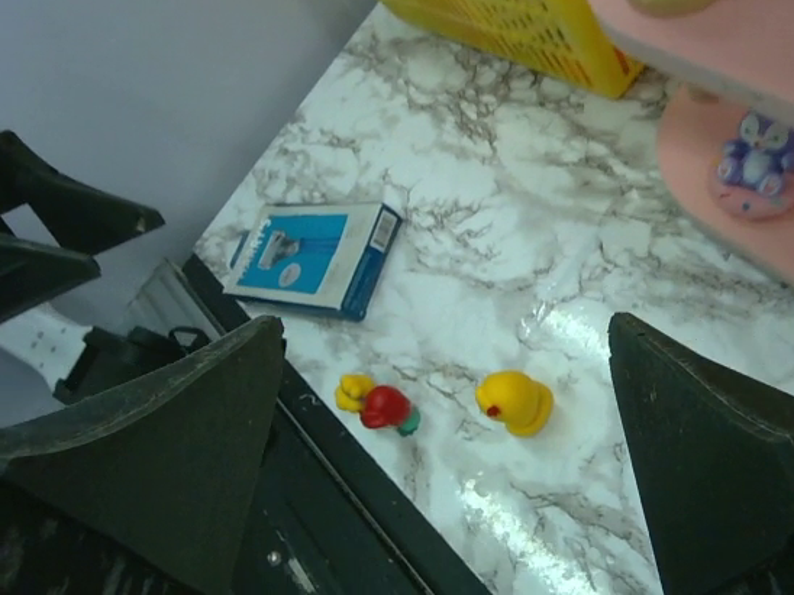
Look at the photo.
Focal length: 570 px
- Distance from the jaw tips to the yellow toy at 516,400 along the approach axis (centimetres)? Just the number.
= 8.2
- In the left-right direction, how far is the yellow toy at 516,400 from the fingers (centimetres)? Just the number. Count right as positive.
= +3.8
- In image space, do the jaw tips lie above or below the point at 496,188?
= below
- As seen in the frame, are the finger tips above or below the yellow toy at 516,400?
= above
